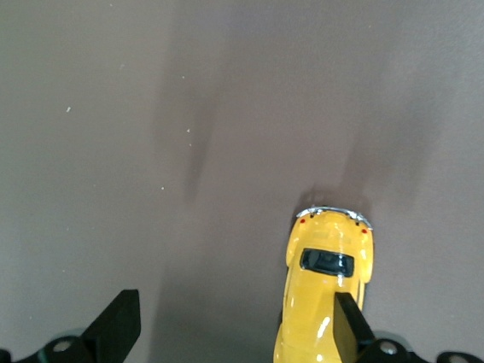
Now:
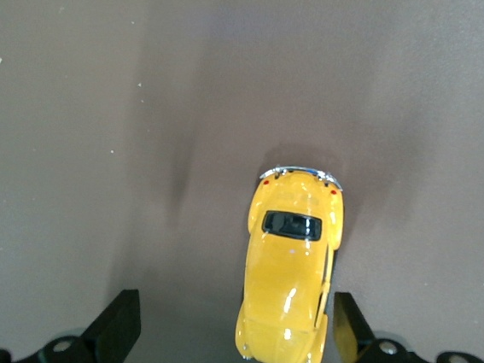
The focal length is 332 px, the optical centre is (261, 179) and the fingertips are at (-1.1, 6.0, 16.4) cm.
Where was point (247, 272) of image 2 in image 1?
[285, 301]
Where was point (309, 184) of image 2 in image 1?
[341, 224]
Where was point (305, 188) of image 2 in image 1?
[337, 227]
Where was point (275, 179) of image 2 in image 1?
[310, 218]
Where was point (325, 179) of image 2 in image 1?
[356, 219]
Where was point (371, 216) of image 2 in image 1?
[398, 251]
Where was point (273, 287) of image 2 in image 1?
[309, 316]
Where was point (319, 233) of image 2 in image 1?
[351, 270]
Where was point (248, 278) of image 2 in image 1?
[287, 307]
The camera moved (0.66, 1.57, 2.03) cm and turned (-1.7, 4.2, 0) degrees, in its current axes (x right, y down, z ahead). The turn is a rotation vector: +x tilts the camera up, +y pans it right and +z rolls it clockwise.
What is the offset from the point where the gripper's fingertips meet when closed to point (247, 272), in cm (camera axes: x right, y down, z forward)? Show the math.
Same point in image 1: (285, 301)
Lens distortion: small
Corrected for the turn = (285, 301) rotated by (1.7, -4.2, 0) degrees = (260, 290)
Parallax in y = 290 - 272 = 18 px
Pixels from centre = 290 - 179 = 111 px
Depth = (focal length * move down - pixels from centre * move ahead) / parallax = (332 * 1.57 - 111 * 2.03) / 18 = (521.24 - 225.33) / 18 = 295.91 / 18 = 16.4 cm
Right of the camera = (x - centre x) * depth / focal length = (247 - 261) * 16.4 / 332 = -0.7 cm
Down from the camera = (y - centre y) * depth / focal length = (272 - 179) * 16.4 / 332 = 4.6 cm
From the fingertips = (right, down, depth) - fingertips = (-0.7, 4.6, 16.4) - (-1.1, 6.0, 16.4) = (0.4, -1.4, 0.0) cm
If I closed now, would that point be between the fingertips? maybe
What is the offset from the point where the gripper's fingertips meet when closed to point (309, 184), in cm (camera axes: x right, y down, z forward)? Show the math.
Same point in image 1: (341, 224)
Lens distortion: small
Corrected for the turn = (341, 224) rotated by (1.7, -4.2, 0) degrees = (315, 213)
Parallax in y = 213 - 184 = 29 px
Pixels from centre = 213 - 179 = 34 px
Depth = (focal length * move down - pixels from centre * move ahead) / parallax = (332 * 1.57 - 34 * 2.03) / 29 = (521.24 - 69.02) / 29 = 452.22 / 29 = 15.6 cm
Right of the camera = (x - centre x) * depth / focal length = (309 - 261) * 15.6 / 332 = 2.3 cm
Down from the camera = (y - centre y) * depth / focal length = (184 - 179) * 15.6 / 332 = 0.2 cm
From the fingertips = (right, down, depth) - fingertips = (2.3, 0.2, 15.6) - (-1.1, 6.0, 16.4) = (3.4, -5.8, -0.8) cm
If I closed now, would that point be between the fingertips? no
